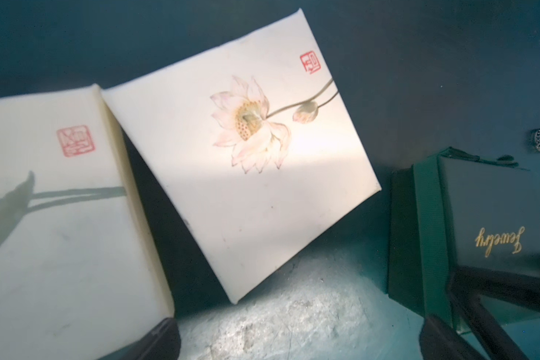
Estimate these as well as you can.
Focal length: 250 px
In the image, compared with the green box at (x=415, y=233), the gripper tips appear lower.
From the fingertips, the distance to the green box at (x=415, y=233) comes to 0.088 m.
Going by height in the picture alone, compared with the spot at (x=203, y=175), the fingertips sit lower.
